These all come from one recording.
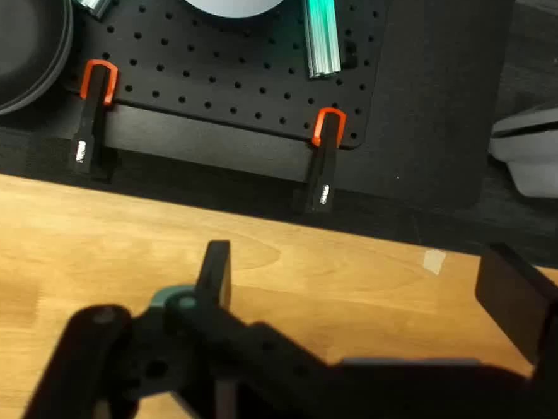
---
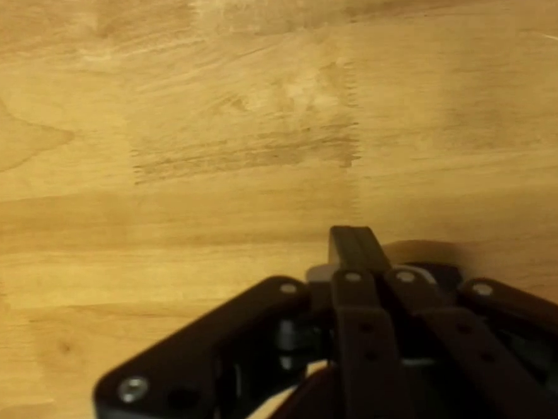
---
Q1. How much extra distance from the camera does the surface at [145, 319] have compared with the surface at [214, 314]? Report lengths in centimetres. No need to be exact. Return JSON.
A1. {"value_cm": 20}

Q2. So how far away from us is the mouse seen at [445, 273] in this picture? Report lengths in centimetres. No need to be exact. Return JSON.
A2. {"value_cm": 27}

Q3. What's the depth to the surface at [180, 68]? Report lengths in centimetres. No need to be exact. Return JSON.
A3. {"value_cm": 26}

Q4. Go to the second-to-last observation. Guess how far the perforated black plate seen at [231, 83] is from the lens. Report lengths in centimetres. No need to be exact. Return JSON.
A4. {"value_cm": 46}

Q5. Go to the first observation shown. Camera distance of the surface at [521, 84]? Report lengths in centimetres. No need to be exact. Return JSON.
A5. {"value_cm": 157}

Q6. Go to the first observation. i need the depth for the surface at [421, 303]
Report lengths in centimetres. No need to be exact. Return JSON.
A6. {"value_cm": 51}

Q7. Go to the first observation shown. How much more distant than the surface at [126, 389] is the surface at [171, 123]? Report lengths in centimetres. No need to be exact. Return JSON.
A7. {"value_cm": 35}

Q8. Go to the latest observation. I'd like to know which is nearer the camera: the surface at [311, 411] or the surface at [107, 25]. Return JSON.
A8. {"value": "surface at [311, 411]"}

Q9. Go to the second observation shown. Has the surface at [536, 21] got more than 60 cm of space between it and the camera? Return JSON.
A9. {"value": false}

